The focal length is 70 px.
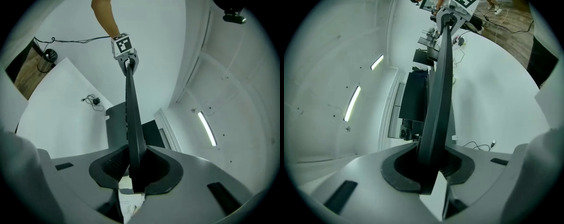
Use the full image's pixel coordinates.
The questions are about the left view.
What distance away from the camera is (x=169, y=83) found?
1888 mm

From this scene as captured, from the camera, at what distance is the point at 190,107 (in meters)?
2.626

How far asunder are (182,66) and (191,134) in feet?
9.429

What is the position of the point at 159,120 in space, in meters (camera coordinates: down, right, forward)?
(0.451, 1.089, 3.491)

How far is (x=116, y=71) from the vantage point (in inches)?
42.84

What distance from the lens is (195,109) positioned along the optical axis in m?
2.357

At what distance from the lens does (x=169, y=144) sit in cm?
289.8

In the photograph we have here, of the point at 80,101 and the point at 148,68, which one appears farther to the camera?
the point at 148,68

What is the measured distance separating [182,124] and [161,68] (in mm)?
2745

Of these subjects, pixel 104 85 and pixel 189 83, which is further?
pixel 189 83

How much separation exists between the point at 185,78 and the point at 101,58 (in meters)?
2.593

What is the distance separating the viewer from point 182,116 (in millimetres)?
3030

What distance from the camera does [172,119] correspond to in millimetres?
3120

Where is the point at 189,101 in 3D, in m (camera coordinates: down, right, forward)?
(-0.508, 2.314, 2.639)

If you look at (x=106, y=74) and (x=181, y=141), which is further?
(x=181, y=141)

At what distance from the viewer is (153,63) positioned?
118.6 cm

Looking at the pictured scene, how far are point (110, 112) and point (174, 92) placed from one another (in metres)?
2.578

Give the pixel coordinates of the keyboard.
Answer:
[131,114]
